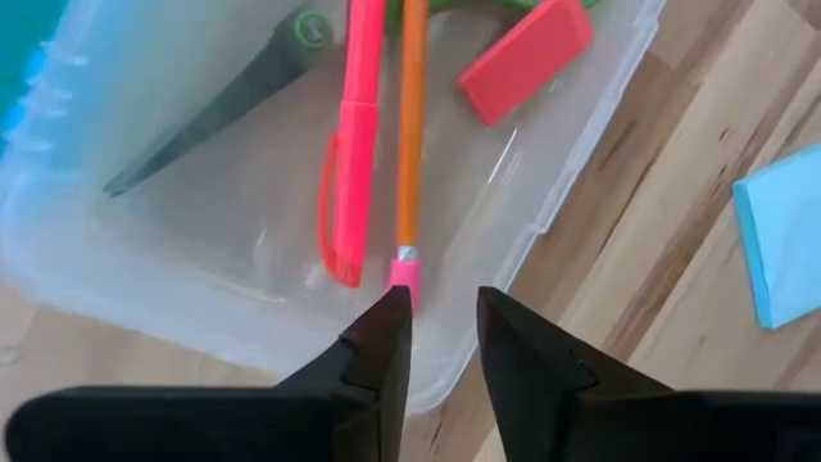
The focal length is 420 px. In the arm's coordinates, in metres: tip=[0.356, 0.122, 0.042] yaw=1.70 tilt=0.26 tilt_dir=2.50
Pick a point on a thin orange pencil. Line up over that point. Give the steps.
Thin orange pencil: at (406, 270)
Spot straight below the gripper: (421, 268)
Offset right in the picture: about -0.005 m
Offset up in the picture: about 0.000 m
Picture right, in the arm's axes = (cos(yaw), sin(yaw)) = (cos(1.70), sin(1.70)) = (-0.129, 0.992)
Picture up, in the arm's axes = (-sin(yaw), cos(yaw)) = (-0.992, -0.129)
Move = offset right * picture right + offset up * picture up = -0.005 * (-0.129, 0.992) + 0.000 * (-0.992, -0.129) = (0.001, -0.005) m
New position = tip + move = (0.356, 0.122) + (0.001, -0.005) = (0.357, 0.117) m
Distance to move = sqrt(0.001^2 + (-0.005)^2) = 0.005 m
Lined up before moving (within 0.02 m)? 0.005 < 0.02, so yes
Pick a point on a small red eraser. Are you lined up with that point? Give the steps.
Small red eraser: at (548, 39)
Spot straight below the gripper: (421, 268)
Offset right in the picture: about 0.044 m
Offset up in the picture: about 0.079 m
Picture right, in the arm's axes = (cos(yaw), sin(yaw)) = (cos(1.70), sin(1.70)) = (-0.129, 0.992)
Picture up, in the arm's axes = (-sin(yaw), cos(yaw)) = (-0.992, -0.129)
Move = offset right * picture right + offset up * picture up = 0.044 * (-0.129, 0.992) + 0.079 * (-0.992, -0.129) = (-0.084, 0.033) m
New position = tip + move = (0.356, 0.122) + (-0.084, 0.033) = (0.272, 0.155) m
Distance to move = sqrt((-0.084)^2 + 0.033^2) = 0.090 m
Lined up (within 0.02 m)? 0.090 >= 0.02, so no
